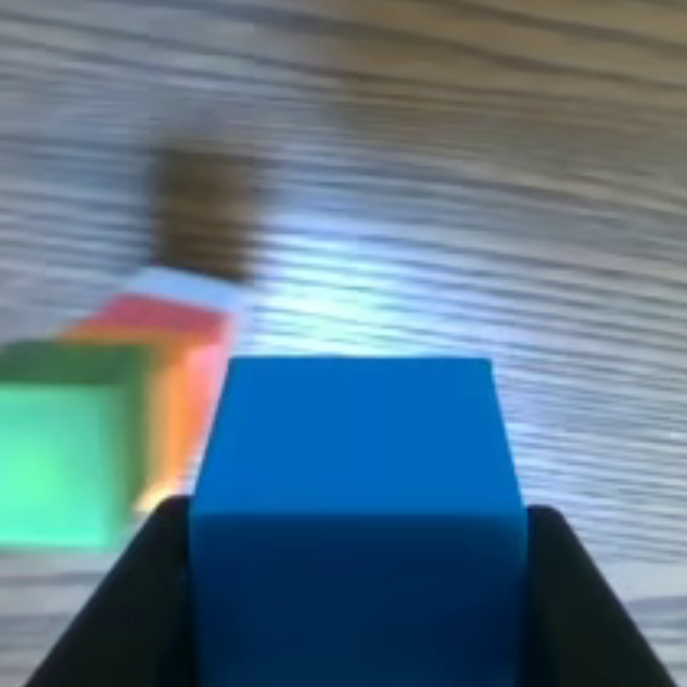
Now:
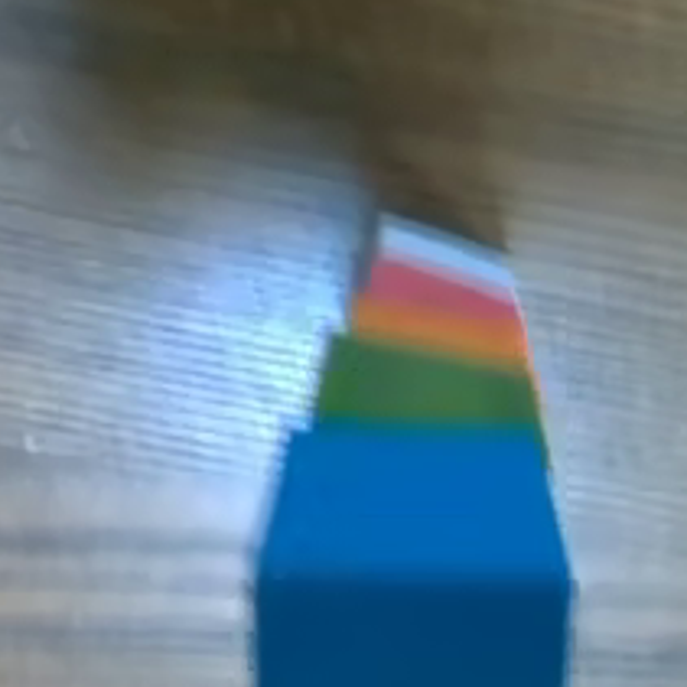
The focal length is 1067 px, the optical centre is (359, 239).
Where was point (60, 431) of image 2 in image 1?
out of view
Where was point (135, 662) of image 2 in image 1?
out of view
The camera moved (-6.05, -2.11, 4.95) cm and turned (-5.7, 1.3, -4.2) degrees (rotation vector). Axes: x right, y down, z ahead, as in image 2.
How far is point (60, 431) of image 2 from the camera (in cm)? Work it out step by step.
Match in image 1: out of view, so can't triangulate
Estimated depth ≈ 22.3 cm
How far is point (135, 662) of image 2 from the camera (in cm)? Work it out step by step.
Match in image 1: out of view, so can't triangulate
Estimated depth ≈ 23.5 cm
